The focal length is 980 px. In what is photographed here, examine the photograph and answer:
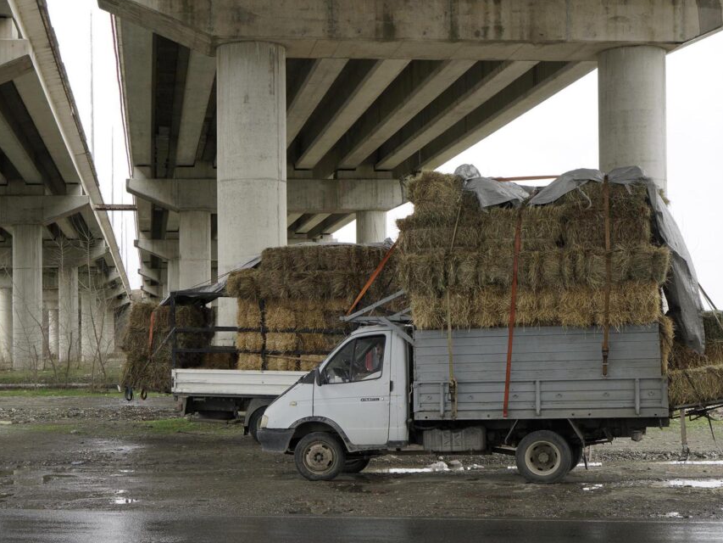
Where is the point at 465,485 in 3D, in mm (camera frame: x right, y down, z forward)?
(1352, 2777, 12771)

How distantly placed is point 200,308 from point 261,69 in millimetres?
5499

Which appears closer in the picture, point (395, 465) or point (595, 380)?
point (595, 380)

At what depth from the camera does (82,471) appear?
1454 centimetres

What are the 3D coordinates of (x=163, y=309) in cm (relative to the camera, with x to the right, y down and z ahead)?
(-371, 71, 1837)

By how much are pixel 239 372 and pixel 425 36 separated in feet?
29.4

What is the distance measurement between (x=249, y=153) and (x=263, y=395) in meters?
6.76

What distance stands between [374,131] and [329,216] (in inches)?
1182

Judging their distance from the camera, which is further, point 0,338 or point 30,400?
point 0,338

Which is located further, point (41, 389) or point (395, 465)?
point (41, 389)

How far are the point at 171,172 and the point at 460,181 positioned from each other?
33.0 meters

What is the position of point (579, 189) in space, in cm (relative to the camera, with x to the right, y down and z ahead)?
(282, -106, 1278)

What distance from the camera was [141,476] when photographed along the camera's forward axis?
45.6ft

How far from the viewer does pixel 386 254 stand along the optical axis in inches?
633

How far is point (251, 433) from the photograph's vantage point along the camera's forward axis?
15998mm

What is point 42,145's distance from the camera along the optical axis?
41735 millimetres

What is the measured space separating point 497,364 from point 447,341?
71cm

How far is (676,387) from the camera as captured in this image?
12333 millimetres

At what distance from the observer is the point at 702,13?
21795mm

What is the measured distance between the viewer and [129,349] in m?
18.6

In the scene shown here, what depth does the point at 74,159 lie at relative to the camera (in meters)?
43.3

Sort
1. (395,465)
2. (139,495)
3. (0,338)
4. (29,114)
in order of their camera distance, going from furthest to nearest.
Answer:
1. (0,338)
2. (29,114)
3. (395,465)
4. (139,495)

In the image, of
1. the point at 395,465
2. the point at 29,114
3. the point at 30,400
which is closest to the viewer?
the point at 395,465
